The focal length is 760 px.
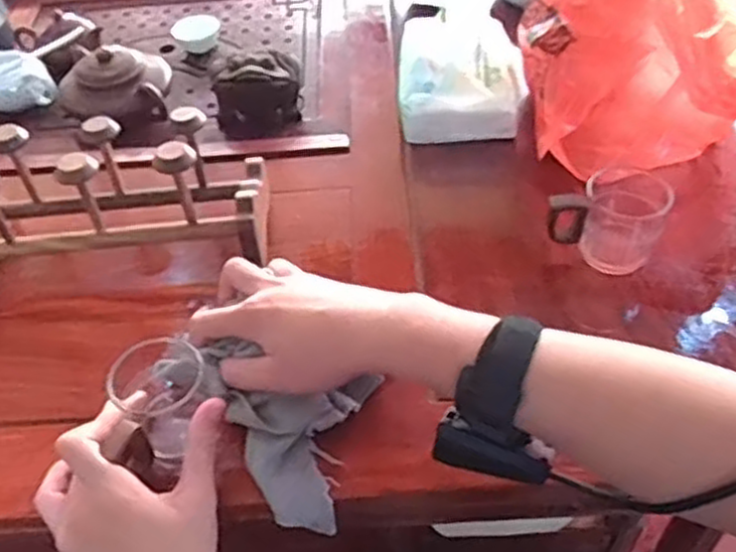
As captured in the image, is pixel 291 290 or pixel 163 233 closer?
pixel 291 290

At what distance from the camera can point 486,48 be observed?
68.3 centimetres

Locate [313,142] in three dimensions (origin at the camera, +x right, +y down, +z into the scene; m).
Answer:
(-0.051, -0.125, 0.716)

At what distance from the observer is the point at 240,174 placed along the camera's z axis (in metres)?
0.638

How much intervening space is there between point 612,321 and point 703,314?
0.064 metres

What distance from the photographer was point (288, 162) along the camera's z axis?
702 mm

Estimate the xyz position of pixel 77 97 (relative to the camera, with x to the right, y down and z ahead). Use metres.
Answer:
(-0.293, -0.179, 0.773)

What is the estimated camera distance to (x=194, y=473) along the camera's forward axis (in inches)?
17.94

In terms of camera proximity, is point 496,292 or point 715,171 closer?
point 496,292

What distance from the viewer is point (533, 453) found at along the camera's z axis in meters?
0.437

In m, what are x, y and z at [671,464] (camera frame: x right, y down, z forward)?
(0.145, 0.090, 0.357)

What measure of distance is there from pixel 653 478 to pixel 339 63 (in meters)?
0.598

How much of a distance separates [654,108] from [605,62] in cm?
6.5

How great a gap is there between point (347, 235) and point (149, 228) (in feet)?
0.527

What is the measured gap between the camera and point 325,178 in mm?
690

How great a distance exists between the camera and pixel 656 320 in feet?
1.818

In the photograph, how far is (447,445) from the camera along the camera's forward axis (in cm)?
45.3

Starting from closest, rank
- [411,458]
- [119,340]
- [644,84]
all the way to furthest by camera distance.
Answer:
1. [411,458]
2. [119,340]
3. [644,84]

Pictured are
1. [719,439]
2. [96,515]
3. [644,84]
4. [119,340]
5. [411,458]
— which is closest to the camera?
[719,439]

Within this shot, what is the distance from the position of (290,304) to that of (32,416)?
20.3 cm

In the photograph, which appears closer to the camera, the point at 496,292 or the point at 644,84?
the point at 496,292

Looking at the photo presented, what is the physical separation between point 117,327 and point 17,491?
0.136 m

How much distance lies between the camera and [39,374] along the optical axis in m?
0.538
